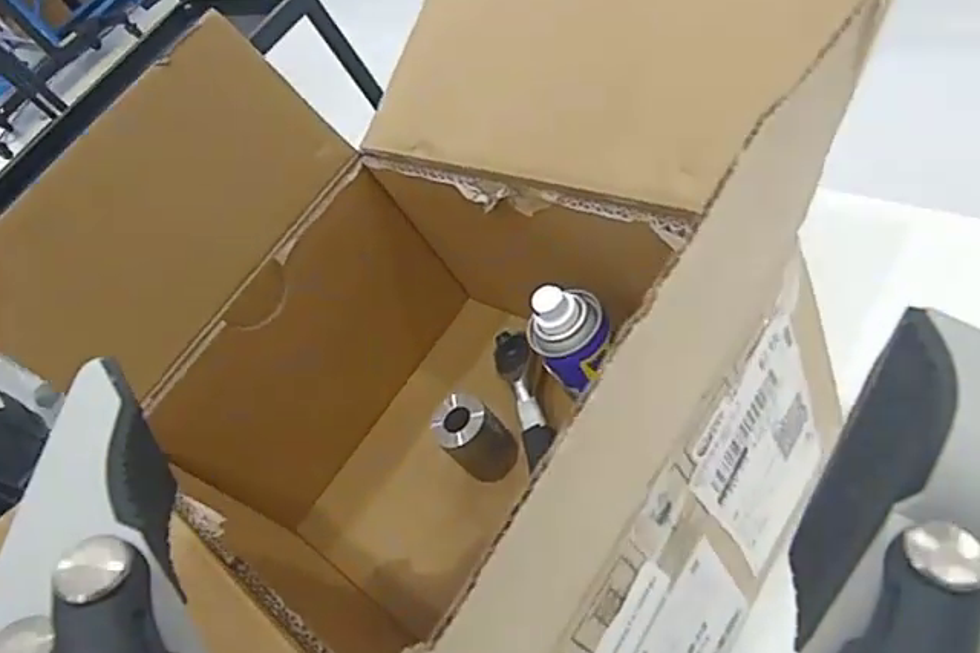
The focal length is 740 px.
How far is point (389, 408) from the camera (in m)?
0.538
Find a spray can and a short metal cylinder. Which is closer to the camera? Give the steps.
Spray can: at (571, 324), depth: about 37.5 cm
Short metal cylinder: at (469, 431), depth: about 43.3 cm
Depths: 37.5 < 43.3
Closer: spray can
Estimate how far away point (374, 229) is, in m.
0.495
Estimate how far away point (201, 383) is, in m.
0.443
